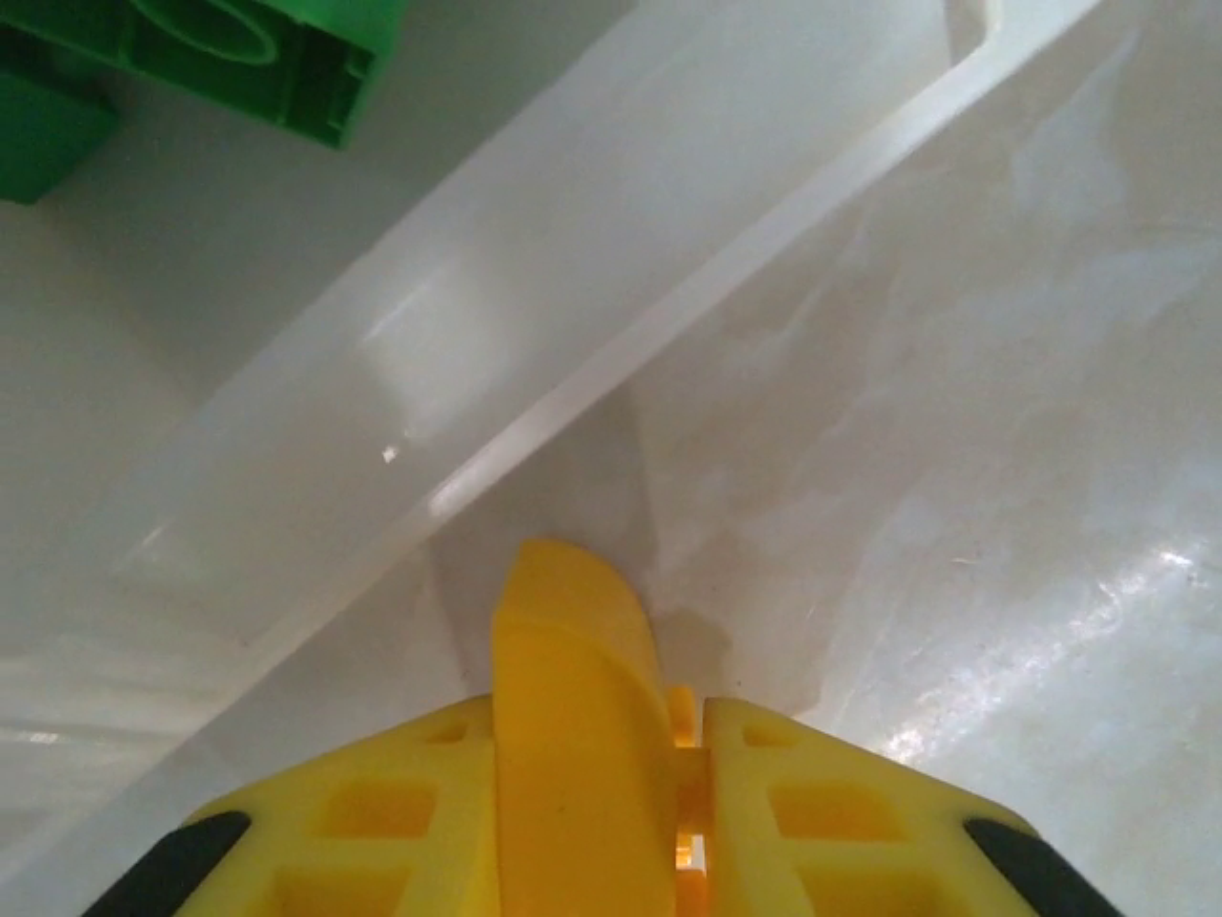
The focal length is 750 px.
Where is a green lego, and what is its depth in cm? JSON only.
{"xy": [230, 58], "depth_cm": 7.6}
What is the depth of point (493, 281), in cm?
5.9
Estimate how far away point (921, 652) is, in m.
0.106
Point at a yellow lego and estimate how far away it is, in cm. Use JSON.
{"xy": [573, 688], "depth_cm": 7.7}
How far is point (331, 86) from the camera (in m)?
0.081
